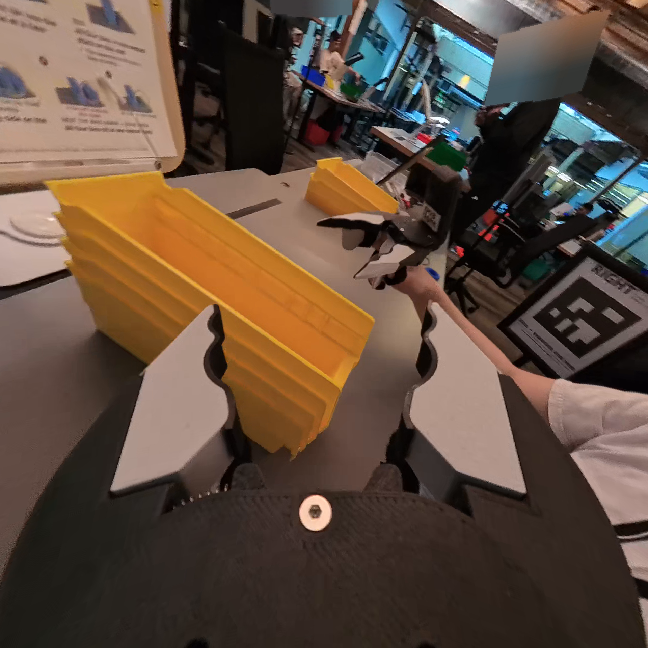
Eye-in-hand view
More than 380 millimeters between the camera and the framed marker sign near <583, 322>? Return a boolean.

true

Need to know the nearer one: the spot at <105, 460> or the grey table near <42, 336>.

spot at <105, 460>

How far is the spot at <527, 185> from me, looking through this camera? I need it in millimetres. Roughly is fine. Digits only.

1638

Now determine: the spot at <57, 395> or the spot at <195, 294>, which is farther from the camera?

spot at <57, 395>

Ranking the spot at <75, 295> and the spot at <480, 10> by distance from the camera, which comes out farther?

spot at <480, 10>

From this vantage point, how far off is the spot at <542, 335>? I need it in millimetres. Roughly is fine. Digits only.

777

